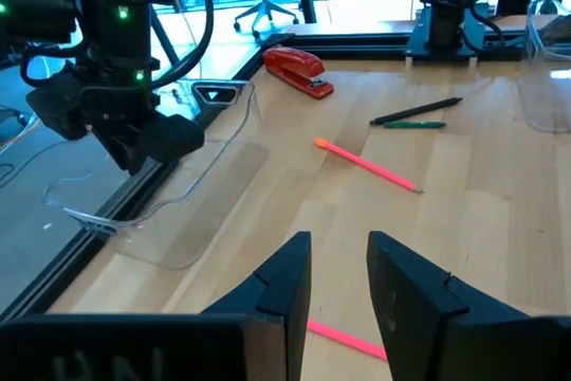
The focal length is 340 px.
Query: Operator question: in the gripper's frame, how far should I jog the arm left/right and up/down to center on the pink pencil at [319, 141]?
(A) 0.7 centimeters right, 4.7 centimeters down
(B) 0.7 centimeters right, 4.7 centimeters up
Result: A
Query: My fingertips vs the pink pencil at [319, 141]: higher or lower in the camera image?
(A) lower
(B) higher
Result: A
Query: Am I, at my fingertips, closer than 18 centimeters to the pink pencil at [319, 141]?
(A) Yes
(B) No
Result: B
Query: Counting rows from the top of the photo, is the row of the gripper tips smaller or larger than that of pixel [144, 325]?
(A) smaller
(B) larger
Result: A
